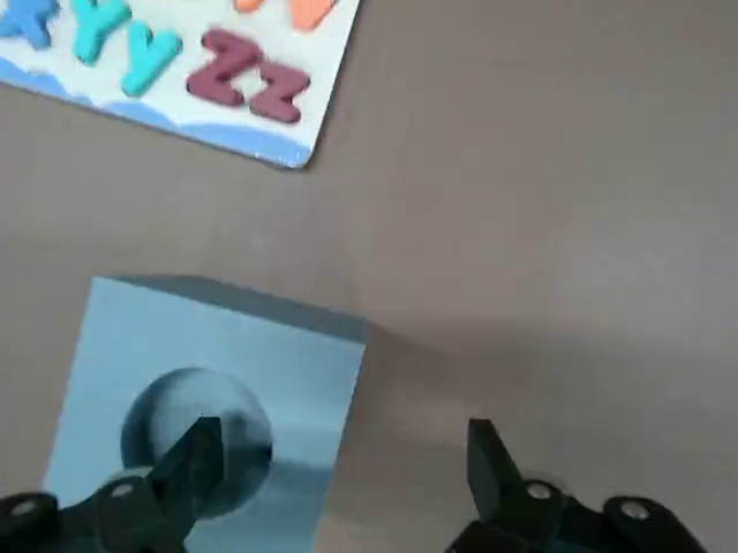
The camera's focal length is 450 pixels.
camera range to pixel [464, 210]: 22 cm
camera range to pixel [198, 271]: 22 cm
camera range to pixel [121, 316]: 14 cm
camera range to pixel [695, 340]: 22 cm
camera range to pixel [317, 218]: 22 cm
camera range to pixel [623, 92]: 22 cm
